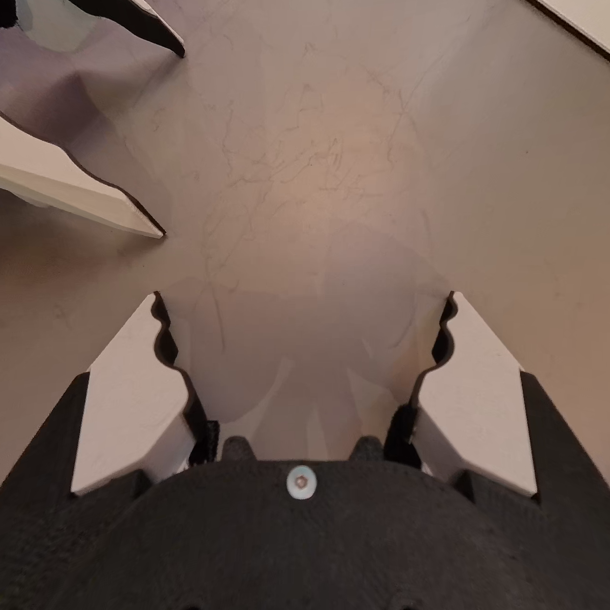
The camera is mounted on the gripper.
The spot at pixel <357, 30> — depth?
16.8 centimeters
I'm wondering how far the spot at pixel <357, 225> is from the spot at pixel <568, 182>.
12.7 centimeters
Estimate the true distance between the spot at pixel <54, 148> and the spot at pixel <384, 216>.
15.7 centimeters
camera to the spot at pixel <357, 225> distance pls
14.8 centimeters
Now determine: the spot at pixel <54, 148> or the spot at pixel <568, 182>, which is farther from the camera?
The spot at pixel <568, 182>
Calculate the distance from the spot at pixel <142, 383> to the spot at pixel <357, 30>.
23.8 centimeters
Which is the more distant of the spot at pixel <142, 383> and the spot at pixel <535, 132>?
The spot at pixel <535, 132>
